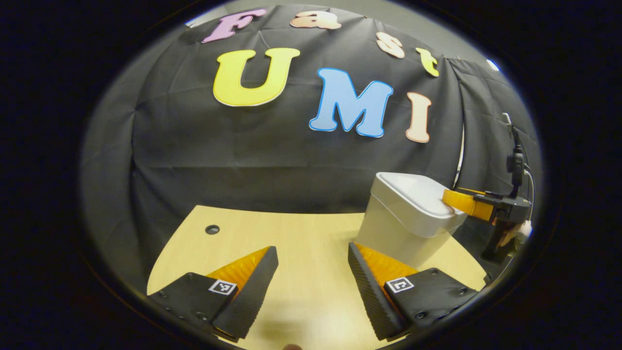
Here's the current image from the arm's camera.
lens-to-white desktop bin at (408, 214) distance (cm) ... 24.3
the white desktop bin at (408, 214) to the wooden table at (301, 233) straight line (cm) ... 38.4
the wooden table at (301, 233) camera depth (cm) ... 52.7
